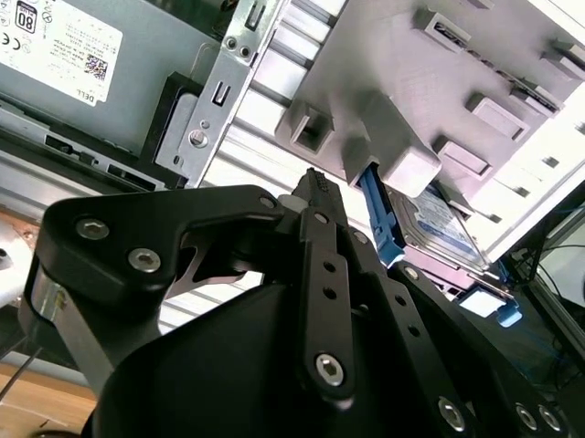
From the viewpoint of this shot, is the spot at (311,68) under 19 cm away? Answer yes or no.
No
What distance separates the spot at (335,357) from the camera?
Approximately 7 cm
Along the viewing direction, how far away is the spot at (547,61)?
Approximately 31 cm
